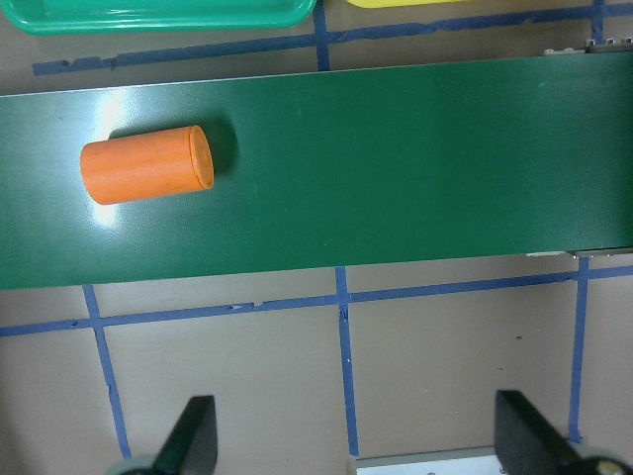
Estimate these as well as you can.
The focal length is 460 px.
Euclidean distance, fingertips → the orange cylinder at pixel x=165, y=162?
226 millimetres.
